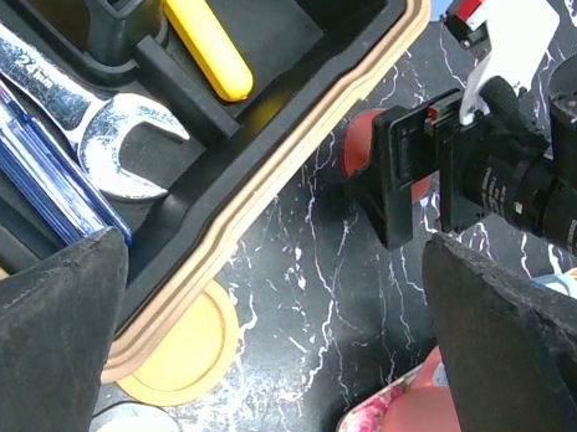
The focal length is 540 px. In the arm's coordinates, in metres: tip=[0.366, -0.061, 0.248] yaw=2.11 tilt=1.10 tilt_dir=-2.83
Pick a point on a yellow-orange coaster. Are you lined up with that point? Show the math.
Yellow-orange coaster: at (183, 370)
Going straight down, the gripper lands at: (212, 247)
Error right in the image ≈ 0.030 m, after correcting for the viewing angle (in raw pixels, the point is left of the landing spot)
Error up in the image ≈ -0.073 m
Image right, in the arm's axes = (cos(yaw), sin(yaw)) = (cos(2.11), sin(2.11)) = (-0.513, 0.858)
Image up, in the arm's axes = (-sin(yaw), cos(yaw)) = (-0.858, -0.513)
Move = error right × image right + error up × image up = 0.030 × (-0.513, 0.858) + (-0.073) × (-0.858, -0.513) = (0.047, 0.063) m
Target = tip + move = (0.366, -0.061) + (0.047, 0.063) = (0.413, 0.002) m
Distance to move = √(0.047² + 0.063²) = 0.079 m
Lined up (within 0.02 m)? 0.079 ≥ 0.02, so no
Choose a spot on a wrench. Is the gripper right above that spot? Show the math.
Wrench: at (95, 119)
Going straight down, the gripper lands at: (212, 247)
Error right in the image ≈ -0.042 m
Error up in the image ≈ 0.056 m
Image right, in the arm's axes = (cos(yaw), sin(yaw)) = (cos(2.11), sin(2.11)) = (-0.513, 0.858)
Image up, in the arm's axes = (-sin(yaw), cos(yaw)) = (-0.858, -0.513)
Move = error right × image right + error up × image up = -0.042 × (-0.513, 0.858) + 0.056 × (-0.858, -0.513) = (-0.027, -0.065) m
Target = tip + move = (0.366, -0.061) + (-0.027, -0.065) = (0.339, -0.126) m
Distance to move = √((-0.027)² + (-0.065)²) = 0.070 m
Lined up (within 0.02 m)? 0.070 ≥ 0.02, so no
